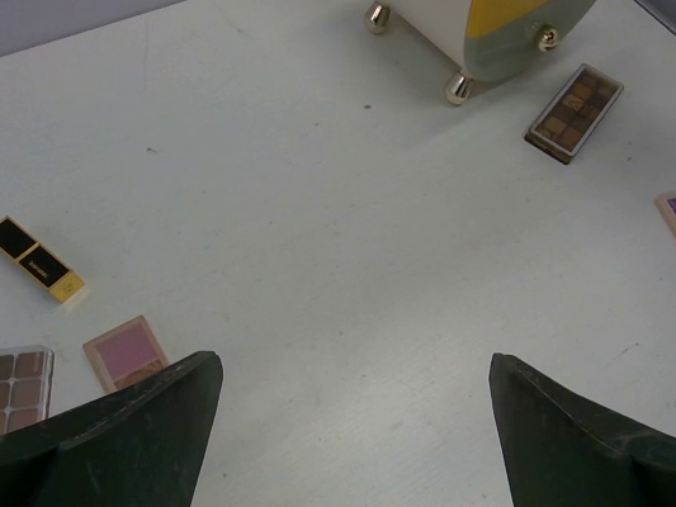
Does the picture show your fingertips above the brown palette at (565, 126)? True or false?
false

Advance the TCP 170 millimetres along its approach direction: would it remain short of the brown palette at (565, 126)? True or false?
true

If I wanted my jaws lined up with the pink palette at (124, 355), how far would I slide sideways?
left 175 millimetres

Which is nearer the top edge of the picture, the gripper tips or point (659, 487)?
the gripper tips

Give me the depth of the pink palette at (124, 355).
362 millimetres

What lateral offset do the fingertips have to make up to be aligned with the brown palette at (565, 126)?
right 197 millimetres

